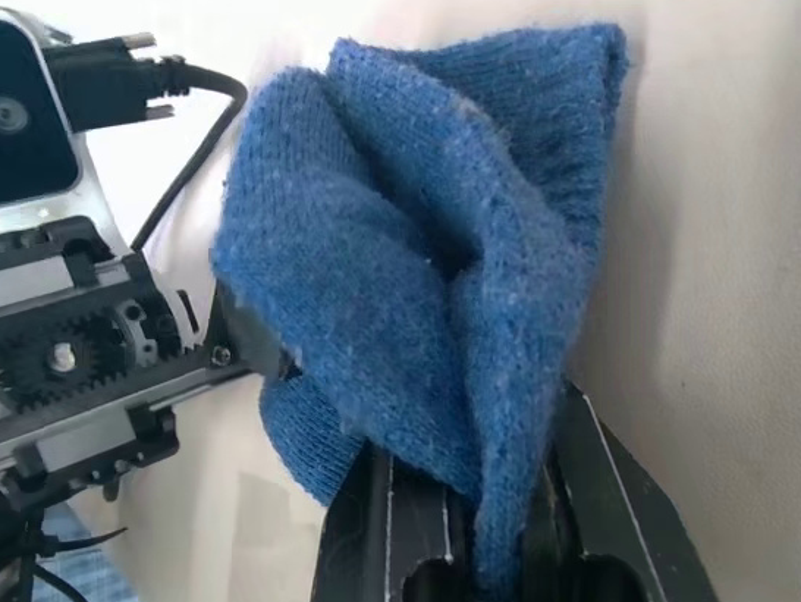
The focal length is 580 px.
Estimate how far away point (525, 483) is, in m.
0.060
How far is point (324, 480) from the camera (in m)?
0.085
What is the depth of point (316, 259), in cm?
6.7
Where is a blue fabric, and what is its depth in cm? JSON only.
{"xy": [411, 226], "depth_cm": 7.9}
